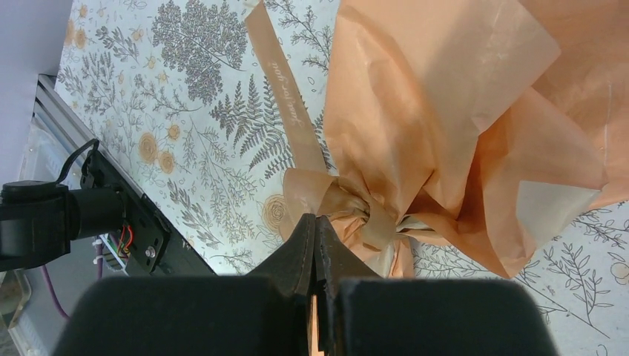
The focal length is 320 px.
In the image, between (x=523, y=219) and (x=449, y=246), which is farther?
(x=449, y=246)

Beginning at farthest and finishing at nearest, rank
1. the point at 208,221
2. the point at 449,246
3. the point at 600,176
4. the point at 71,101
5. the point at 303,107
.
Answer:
the point at 71,101
the point at 208,221
the point at 303,107
the point at 449,246
the point at 600,176

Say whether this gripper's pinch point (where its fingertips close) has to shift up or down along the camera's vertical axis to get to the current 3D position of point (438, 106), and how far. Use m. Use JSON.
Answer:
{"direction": "up", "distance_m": 0.053}

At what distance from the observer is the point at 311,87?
0.933 ft

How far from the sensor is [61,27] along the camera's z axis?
0.514 metres

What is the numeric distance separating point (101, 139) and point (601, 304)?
1.880 ft

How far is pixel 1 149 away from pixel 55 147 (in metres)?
0.142

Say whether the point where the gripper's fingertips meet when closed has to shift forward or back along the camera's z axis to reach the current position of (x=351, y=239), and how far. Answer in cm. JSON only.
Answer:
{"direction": "forward", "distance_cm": 6.1}

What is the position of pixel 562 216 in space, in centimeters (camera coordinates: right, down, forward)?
(10.4, 1.5, 13.5)

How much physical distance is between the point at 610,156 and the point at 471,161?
105 mm

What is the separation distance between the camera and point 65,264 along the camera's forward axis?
551 millimetres

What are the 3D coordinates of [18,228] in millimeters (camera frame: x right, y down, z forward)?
(-296, 46, 314)

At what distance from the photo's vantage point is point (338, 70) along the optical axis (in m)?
0.174

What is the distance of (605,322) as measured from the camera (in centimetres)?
19.7

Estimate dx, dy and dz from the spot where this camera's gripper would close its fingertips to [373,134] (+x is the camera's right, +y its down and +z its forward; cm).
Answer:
(3.1, -4.4, 2.7)

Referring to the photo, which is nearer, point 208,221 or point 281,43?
point 281,43

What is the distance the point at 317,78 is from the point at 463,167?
0.165 meters

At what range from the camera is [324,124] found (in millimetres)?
205

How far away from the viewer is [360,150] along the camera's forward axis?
19.2cm

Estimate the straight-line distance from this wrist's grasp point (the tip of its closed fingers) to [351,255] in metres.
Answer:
0.056

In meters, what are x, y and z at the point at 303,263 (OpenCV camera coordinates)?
(-0.004, 0.022, 0.087)

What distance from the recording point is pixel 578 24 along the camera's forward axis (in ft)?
0.605

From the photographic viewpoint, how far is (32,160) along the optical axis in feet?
1.882

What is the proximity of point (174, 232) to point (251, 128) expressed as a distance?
0.177 meters

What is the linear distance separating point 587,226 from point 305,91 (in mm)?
228

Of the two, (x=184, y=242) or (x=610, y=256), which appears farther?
(x=184, y=242)

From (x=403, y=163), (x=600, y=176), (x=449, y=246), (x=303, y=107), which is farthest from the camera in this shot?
(x=303, y=107)
